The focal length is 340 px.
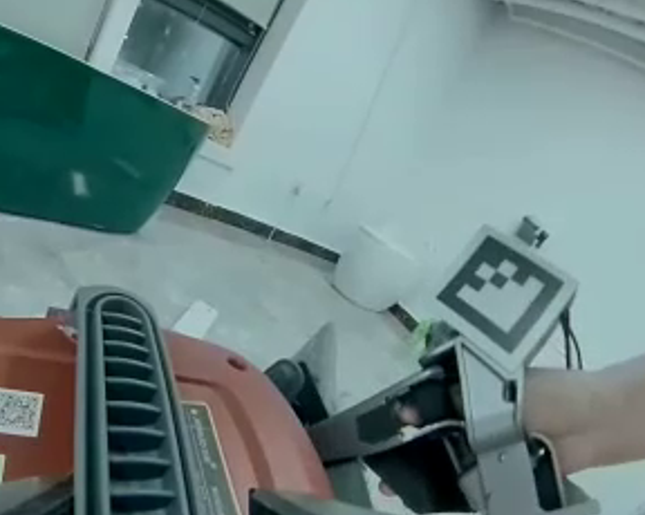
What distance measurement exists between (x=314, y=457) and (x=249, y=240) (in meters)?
2.007

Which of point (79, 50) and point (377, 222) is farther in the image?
point (377, 222)

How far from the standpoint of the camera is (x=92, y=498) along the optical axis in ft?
0.181

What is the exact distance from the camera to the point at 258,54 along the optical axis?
1944mm

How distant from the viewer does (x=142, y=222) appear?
1.246 metres

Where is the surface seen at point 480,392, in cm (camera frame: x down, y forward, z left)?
(6.3, 17.3, -8.4)

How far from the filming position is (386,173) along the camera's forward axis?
2787 mm

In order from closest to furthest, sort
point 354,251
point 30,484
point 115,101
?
point 30,484 < point 115,101 < point 354,251

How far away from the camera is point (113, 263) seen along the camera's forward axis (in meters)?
0.960

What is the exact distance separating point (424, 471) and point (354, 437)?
0.199 ft

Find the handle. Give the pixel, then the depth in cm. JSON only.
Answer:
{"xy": [128, 437], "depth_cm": 7.5}

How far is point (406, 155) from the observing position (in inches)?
110.48

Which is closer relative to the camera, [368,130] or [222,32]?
[222,32]

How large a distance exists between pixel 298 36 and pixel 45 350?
7.176 feet

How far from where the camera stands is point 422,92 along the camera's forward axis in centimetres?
261.9

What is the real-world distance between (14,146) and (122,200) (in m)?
0.420

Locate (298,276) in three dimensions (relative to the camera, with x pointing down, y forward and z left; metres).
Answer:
(0.110, 2.075, 0.135)

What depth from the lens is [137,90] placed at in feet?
2.914
